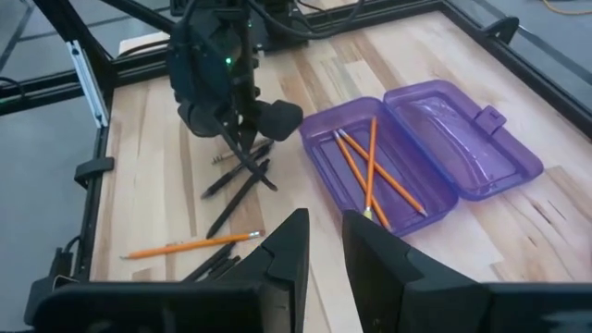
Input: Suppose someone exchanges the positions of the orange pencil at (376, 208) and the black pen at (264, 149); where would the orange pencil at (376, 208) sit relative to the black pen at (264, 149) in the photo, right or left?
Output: left
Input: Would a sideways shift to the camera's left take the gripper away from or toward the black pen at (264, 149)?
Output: toward
